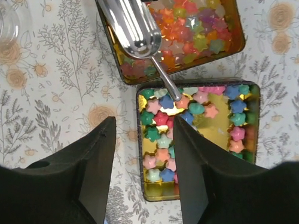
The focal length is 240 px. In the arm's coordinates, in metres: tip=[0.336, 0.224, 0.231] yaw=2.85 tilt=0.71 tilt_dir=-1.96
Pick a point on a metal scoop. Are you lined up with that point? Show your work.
Metal scoop: at (132, 20)
Spot straight below the gripper: (135, 85)
Error right in the image ≈ -0.004 m
Error up in the image ≈ 0.082 m
Image right, in the arm's axes = (cos(yaw), sin(yaw)) = (cos(2.85), sin(2.85)) = (-0.958, 0.287)
Image up, in the arm's axes = (-sin(yaw), cos(yaw)) = (-0.287, -0.958)
Move = error right × image right + error up × image up = -0.004 × (-0.958, 0.287) + 0.082 × (-0.287, -0.958) = (-0.020, -0.080) m
Target = tip + move = (0.336, 0.224) + (-0.020, -0.080) = (0.316, 0.144) m
Length of the move = √((-0.020)² + (-0.080)²) = 0.082 m
Lined up (within 0.02 m)? 0.082 ≥ 0.02, so no
